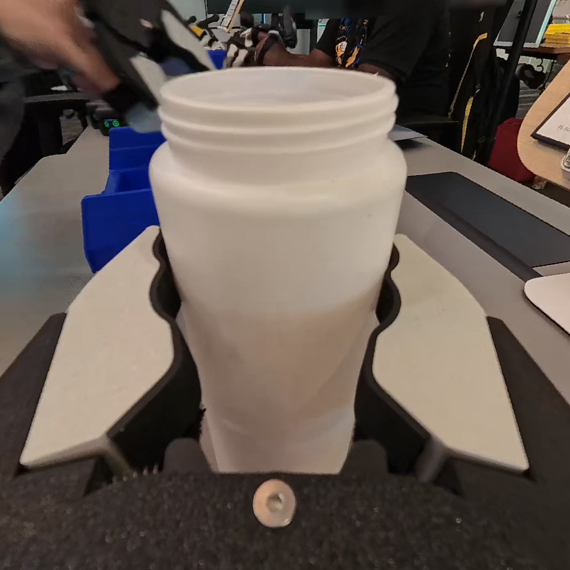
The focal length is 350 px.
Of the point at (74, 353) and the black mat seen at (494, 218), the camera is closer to the point at (74, 353).
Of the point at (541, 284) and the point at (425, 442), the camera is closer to the point at (425, 442).
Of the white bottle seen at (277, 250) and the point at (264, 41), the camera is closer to the white bottle seen at (277, 250).
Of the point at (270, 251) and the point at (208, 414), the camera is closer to the point at (270, 251).
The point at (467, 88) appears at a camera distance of 1.14 meters.
